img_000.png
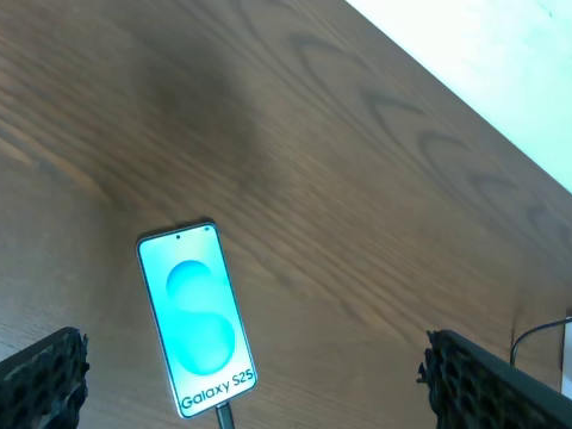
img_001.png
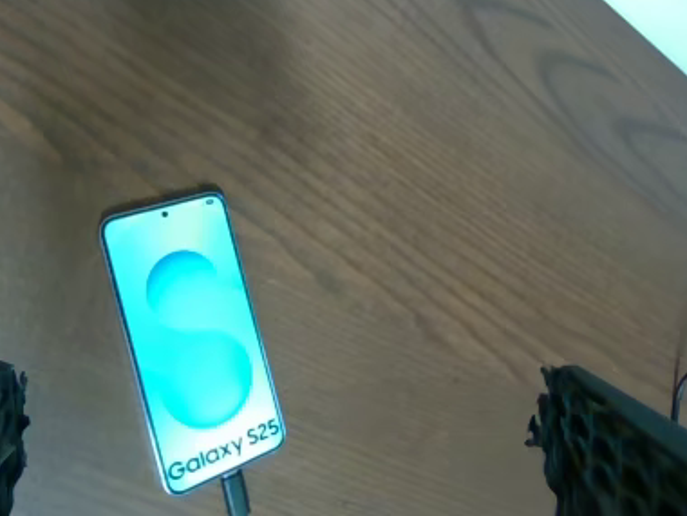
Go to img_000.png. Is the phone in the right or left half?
left
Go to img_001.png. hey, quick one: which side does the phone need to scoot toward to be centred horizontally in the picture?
right
